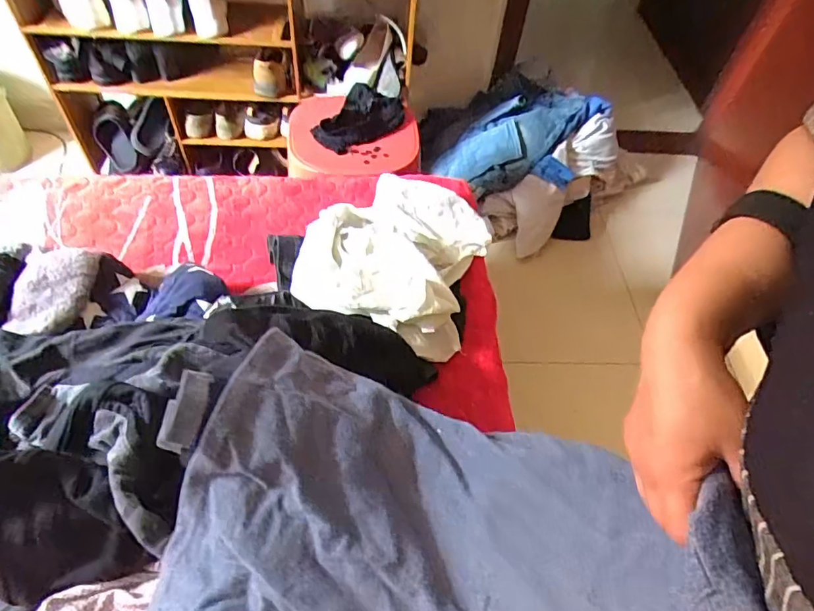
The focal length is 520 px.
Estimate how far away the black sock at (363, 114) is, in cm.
115.8
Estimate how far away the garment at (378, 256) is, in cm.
87.7
